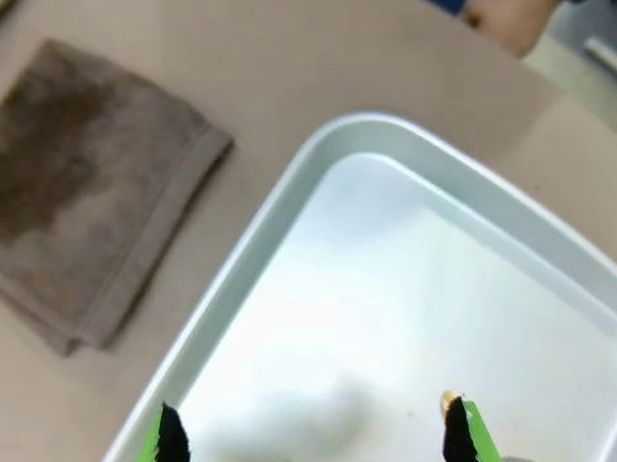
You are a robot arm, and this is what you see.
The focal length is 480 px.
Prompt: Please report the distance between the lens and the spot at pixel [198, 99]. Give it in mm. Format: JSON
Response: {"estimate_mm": 266}

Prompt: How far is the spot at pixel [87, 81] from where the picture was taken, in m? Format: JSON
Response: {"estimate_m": 0.253}

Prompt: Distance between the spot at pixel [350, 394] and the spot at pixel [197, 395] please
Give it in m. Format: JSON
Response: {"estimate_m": 0.077}

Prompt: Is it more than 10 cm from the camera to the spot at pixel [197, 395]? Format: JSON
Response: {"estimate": true}

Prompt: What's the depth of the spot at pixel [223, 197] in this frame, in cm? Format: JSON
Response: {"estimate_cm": 24.9}

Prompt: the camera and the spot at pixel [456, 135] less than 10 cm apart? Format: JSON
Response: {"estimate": false}

